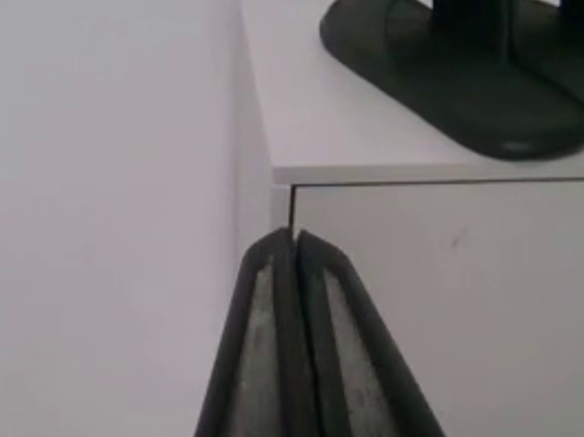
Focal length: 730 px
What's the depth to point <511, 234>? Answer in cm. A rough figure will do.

32 centimeters.

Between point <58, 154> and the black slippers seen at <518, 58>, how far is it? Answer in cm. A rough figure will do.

33 centimeters.

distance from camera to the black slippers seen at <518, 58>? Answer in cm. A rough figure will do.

38 centimeters.

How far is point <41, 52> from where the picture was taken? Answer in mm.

500 millimeters.

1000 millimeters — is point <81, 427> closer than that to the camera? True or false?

True.

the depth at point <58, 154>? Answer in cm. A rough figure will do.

54 centimeters.

